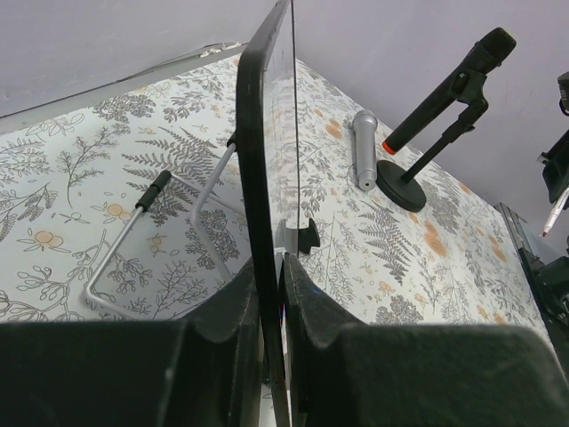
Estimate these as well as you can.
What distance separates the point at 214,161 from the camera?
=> 40.4 cm.
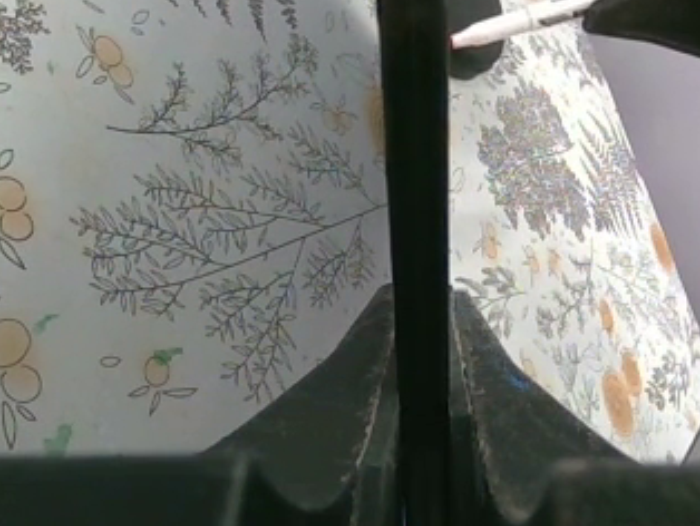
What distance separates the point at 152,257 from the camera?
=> 24.9 cm.
